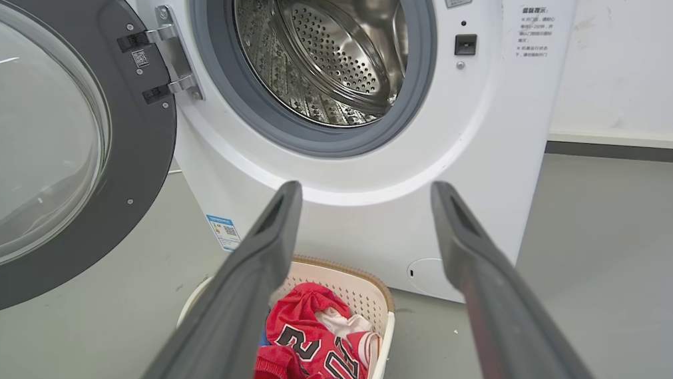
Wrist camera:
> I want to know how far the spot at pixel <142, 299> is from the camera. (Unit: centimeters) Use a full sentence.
The distance between the lens and the spot at pixel <142, 299> is 77.3 cm.
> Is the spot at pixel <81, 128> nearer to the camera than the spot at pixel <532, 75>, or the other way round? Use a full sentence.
Of the spot at pixel <81, 128> and the spot at pixel <532, 75>, the one nearer the lens is the spot at pixel <532, 75>.
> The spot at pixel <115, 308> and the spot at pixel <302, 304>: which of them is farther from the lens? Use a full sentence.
Out of the spot at pixel <115, 308> and the spot at pixel <302, 304>, the one further from the camera is the spot at pixel <115, 308>.
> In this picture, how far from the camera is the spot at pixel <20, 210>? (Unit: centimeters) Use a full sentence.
Relative to the camera, the spot at pixel <20, 210> sits at a depth of 41.5 cm.
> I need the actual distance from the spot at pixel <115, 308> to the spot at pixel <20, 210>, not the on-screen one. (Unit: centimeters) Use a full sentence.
The Euclidean distance from the spot at pixel <115, 308> to the spot at pixel <20, 210> measures 43.7 cm.
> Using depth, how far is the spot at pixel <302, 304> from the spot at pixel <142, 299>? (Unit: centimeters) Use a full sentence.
Measured in 3D, the distance from the spot at pixel <302, 304> to the spot at pixel <142, 299> is 43.0 cm.
